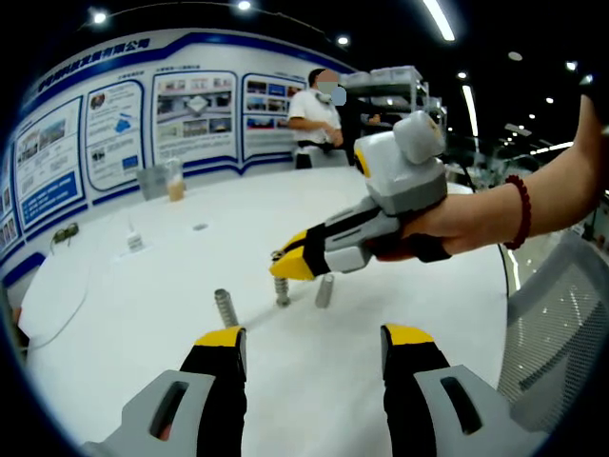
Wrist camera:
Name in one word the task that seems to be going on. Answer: Grasping
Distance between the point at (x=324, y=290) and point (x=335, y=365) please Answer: I'd say 10.1 centimeters.
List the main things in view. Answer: Grippers, metal parts, white table, hand, bracelet, cup, people, wall posters, shelves
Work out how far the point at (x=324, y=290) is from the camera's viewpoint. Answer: Its depth is about 24.5 centimeters.
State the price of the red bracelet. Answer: Can't tell from the photo.
